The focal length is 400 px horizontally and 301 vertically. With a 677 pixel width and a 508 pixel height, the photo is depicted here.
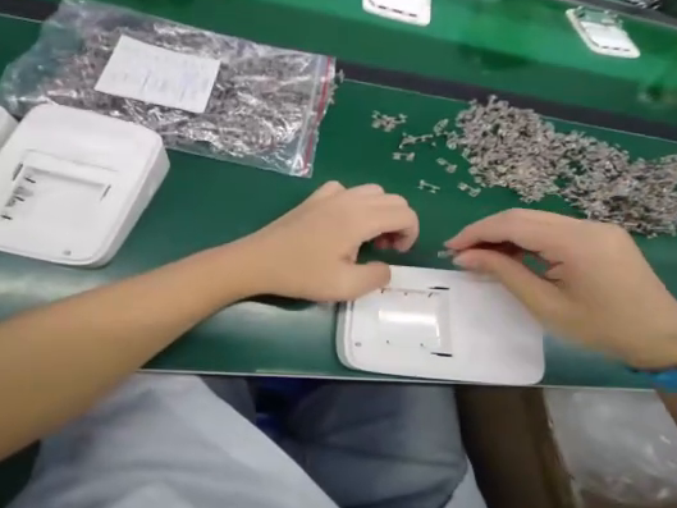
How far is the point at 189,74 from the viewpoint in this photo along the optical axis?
0.951 feet

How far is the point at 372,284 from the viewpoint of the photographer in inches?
9.99

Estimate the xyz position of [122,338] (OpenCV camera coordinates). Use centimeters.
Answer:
(-11.5, 5.8, 21.9)

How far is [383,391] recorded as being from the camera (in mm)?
553

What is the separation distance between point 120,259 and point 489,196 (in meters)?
0.323

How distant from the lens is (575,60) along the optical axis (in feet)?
3.680

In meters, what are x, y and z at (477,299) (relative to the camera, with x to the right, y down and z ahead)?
(0.095, 0.039, 0.298)

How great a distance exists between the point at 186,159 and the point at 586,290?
11.15 inches

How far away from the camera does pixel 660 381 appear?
221 millimetres

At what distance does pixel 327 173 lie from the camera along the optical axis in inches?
15.06

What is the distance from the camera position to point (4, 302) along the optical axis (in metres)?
0.243

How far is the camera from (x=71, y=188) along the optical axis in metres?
0.244

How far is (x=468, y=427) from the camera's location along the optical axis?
0.583 m

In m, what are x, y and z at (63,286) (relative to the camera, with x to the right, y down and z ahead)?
(-0.178, 0.027, 0.257)
